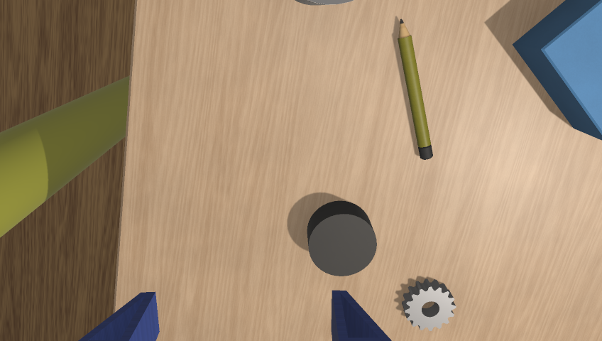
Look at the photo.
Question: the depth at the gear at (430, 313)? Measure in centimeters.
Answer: about 38.9 centimeters

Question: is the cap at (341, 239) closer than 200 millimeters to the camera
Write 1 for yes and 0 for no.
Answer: 0

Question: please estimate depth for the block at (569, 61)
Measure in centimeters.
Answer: about 29.9 centimeters

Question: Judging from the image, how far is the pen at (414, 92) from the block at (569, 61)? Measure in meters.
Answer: about 0.091 meters

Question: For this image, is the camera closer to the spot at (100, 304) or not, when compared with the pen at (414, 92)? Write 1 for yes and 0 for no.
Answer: 0

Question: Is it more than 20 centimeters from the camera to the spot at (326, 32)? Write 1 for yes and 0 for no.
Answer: 1

